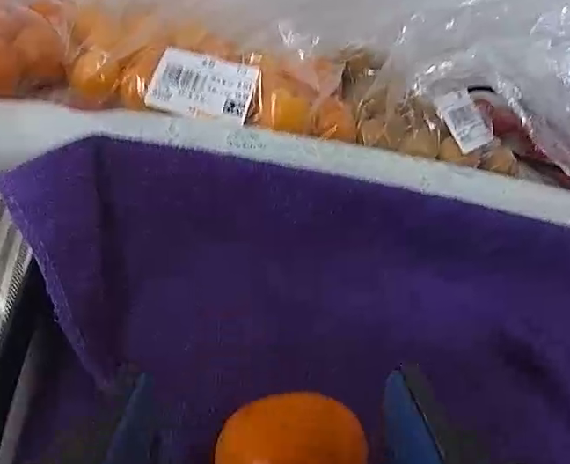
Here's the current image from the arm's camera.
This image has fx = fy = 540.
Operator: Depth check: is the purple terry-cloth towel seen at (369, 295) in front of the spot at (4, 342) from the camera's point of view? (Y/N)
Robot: N
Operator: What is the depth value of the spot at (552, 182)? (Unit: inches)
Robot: Approx. 12.4 in
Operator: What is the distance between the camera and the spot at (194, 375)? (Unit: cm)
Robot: Approx. 17.9 cm
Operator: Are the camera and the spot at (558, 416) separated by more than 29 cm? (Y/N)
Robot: N
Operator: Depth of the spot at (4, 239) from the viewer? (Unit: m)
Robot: Approx. 0.207 m
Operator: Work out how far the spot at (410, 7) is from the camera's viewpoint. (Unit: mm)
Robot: Approx. 319 mm
